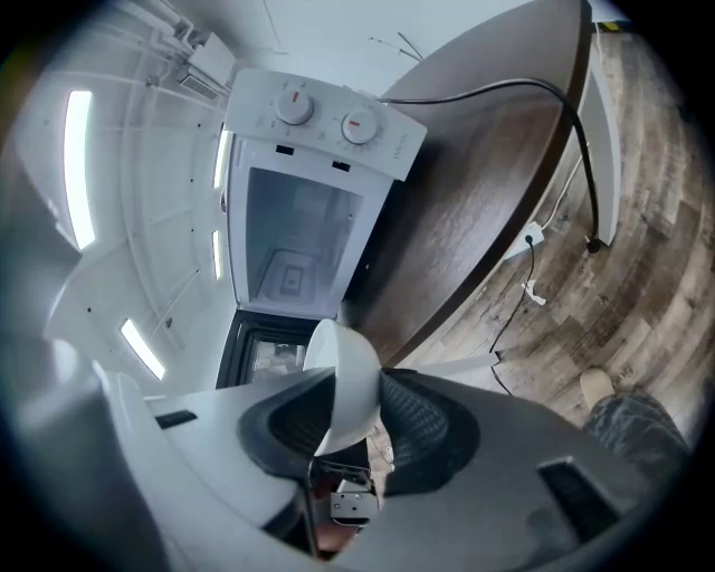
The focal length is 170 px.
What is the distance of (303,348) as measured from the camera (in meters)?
0.35

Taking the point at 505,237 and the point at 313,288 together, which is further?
the point at 313,288

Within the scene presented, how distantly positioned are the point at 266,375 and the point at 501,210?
1.343ft

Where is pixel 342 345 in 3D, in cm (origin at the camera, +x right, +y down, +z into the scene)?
(-1.1, 3.9, 10.4)

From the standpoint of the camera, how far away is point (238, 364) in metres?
0.26

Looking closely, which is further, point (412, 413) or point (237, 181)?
point (237, 181)

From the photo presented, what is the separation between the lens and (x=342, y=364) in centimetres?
9.7

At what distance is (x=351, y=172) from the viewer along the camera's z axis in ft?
0.69

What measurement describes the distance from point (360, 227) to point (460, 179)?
0.553ft

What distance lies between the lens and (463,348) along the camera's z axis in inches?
31.93

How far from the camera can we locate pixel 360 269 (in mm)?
342

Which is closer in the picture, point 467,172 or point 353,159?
point 467,172

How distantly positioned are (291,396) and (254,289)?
1.193ft

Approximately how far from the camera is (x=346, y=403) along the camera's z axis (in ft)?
0.28

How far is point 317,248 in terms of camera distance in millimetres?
572

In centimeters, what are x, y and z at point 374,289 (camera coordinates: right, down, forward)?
(2.5, 0.8, 27.0)

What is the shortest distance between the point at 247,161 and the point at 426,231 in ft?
0.82

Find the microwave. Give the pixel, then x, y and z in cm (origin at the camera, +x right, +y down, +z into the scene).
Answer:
(301,240), at (-19.7, -14.8, 54.1)
